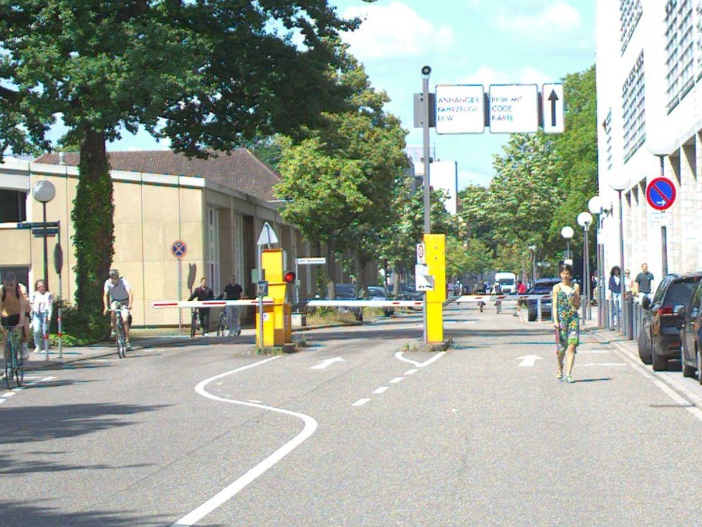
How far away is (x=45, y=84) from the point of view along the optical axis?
55.7m

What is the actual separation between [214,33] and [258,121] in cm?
426

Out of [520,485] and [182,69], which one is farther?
[182,69]

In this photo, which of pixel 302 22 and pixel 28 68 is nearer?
pixel 28 68

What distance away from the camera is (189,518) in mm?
15708

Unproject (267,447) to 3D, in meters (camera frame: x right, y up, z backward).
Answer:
(-0.77, -1.68, -22.14)

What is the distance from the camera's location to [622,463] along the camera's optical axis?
19985 mm

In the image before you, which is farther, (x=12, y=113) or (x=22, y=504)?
(x=12, y=113)

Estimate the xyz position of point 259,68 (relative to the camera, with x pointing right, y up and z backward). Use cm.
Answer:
(-243, 512, -6382)

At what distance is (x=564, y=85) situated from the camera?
1999 inches

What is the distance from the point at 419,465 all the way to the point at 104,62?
3789cm

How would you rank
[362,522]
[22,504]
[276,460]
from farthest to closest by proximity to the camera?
[276,460], [22,504], [362,522]

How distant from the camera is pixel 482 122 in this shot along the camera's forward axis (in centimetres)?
5093

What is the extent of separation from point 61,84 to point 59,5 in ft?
7.25

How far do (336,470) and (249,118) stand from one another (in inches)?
1870

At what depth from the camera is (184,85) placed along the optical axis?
55911 millimetres

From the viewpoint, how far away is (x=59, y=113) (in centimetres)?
5584

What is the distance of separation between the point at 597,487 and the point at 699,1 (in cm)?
4596

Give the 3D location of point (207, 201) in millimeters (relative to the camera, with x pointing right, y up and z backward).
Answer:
(-4721, 2027, -79037)

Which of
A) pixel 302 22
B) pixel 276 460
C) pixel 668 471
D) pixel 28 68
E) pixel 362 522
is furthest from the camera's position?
pixel 302 22

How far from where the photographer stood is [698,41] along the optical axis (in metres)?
64.4

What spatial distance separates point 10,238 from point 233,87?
60.4 ft

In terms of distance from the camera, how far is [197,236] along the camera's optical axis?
258ft
